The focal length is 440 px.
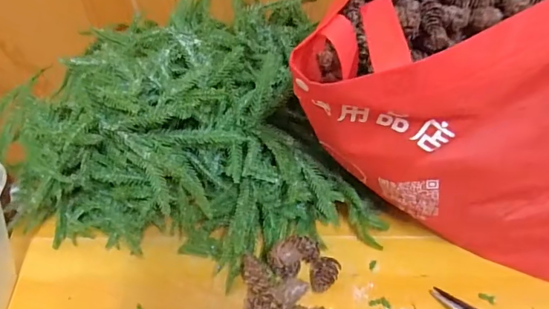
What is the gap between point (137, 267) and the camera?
433 millimetres

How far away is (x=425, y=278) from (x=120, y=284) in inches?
11.46

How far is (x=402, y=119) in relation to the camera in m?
0.337

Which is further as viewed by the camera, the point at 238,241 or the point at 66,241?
the point at 66,241

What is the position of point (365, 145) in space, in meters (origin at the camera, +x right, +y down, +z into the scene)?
(0.072, -0.007, 0.352)

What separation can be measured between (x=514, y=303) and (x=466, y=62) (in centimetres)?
24.6

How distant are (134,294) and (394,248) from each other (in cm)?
25.5

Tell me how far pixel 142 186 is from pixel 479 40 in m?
0.303

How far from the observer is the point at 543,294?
0.414m

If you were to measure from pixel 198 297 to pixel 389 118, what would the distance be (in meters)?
0.237

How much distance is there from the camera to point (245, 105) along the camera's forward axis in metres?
0.429

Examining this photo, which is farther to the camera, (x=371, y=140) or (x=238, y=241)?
(x=238, y=241)

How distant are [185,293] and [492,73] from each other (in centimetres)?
31.5

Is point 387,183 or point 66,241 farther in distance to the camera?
point 66,241

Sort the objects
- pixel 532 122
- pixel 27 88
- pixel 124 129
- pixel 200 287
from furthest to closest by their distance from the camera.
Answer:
1. pixel 27 88
2. pixel 200 287
3. pixel 124 129
4. pixel 532 122

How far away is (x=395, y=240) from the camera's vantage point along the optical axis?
0.445 m

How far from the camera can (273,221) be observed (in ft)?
1.403

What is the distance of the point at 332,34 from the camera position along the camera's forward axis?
0.317 m

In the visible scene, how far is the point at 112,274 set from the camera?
42.9cm

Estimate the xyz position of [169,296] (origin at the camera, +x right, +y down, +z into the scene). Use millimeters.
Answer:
(-99, 134, 410)

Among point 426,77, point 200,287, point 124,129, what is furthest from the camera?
point 200,287

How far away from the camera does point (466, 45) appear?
0.282 meters

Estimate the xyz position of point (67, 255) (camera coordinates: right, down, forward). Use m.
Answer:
(-0.213, 0.104, 0.448)
